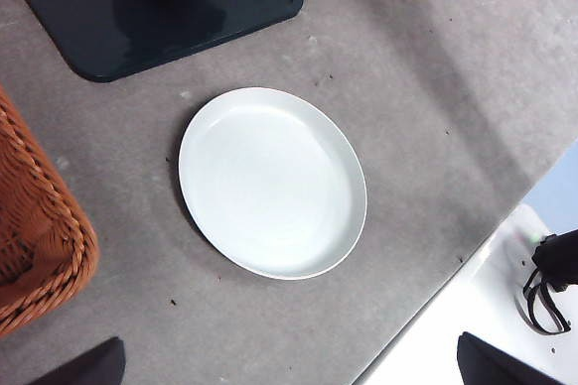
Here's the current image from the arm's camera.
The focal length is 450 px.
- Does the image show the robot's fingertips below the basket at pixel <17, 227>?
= yes
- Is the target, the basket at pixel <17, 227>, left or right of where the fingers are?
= left
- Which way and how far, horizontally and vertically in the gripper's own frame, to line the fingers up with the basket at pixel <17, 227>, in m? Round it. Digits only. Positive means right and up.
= [-0.19, -0.03]
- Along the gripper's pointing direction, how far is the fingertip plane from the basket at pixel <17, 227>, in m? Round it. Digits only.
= 0.19
